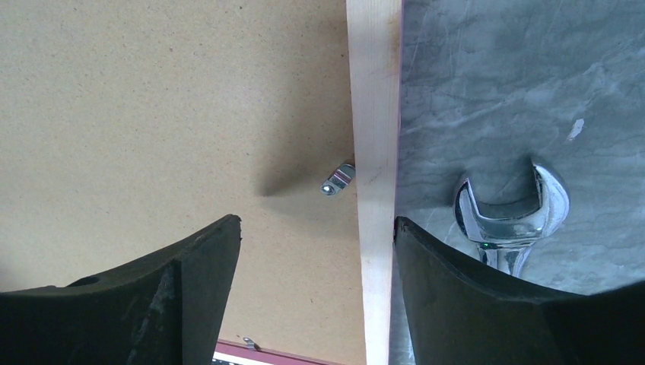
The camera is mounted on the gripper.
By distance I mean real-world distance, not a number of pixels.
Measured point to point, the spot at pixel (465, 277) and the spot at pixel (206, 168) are 13.9 centimetres apart.
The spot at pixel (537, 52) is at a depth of 10.5 centimetres.
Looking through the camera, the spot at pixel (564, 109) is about 11.4 centimetres away.
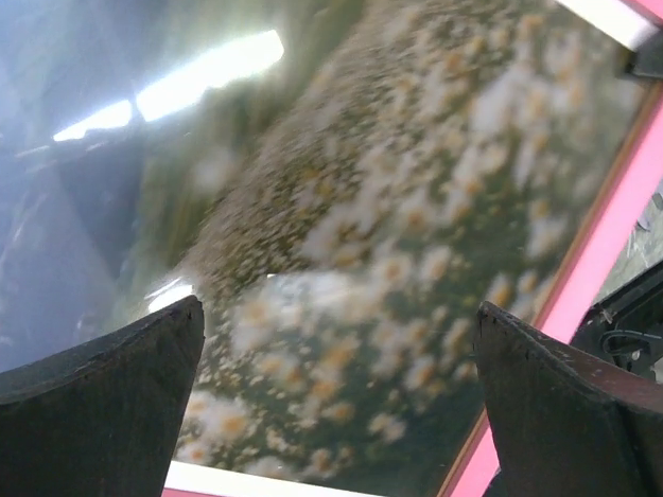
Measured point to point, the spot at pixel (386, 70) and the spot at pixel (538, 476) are 18.9 centimetres apart.
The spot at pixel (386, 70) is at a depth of 22.4 centimetres.
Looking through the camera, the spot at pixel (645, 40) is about 21.0 centimetres away.
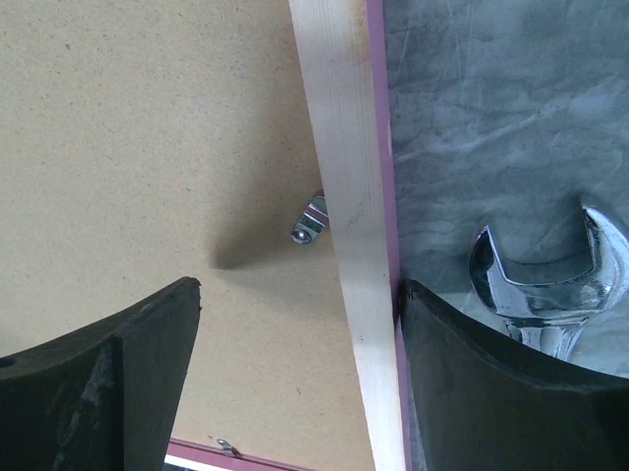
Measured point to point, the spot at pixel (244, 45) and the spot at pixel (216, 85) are 1.5 centimetres apart.
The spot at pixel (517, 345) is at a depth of 8.8 centimetres.
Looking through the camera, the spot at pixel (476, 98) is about 10.5 centimetres away.
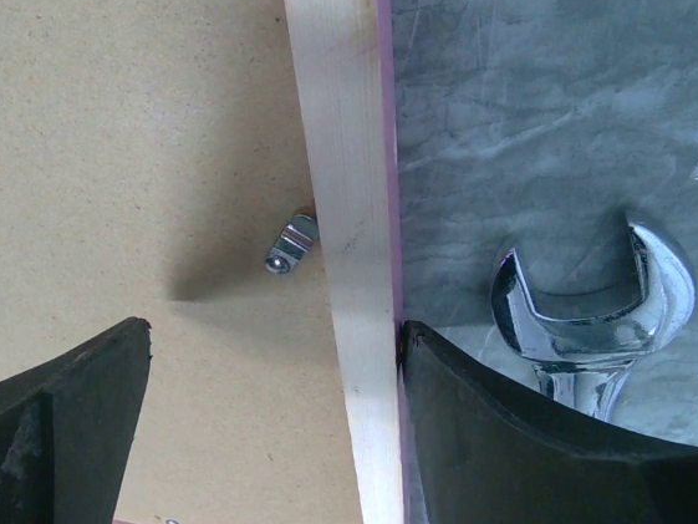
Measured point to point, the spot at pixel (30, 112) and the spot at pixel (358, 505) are 18.5 centimetres apart.
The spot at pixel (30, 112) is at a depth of 13.2 centimetres.
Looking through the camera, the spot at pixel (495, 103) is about 11.4 centimetres away.
